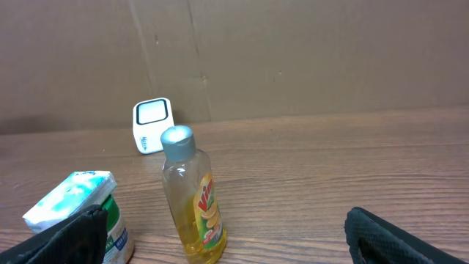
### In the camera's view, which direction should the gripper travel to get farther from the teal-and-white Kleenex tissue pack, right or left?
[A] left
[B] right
B

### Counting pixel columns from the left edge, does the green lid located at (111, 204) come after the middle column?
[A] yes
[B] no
B

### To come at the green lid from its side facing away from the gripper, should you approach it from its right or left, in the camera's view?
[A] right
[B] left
B

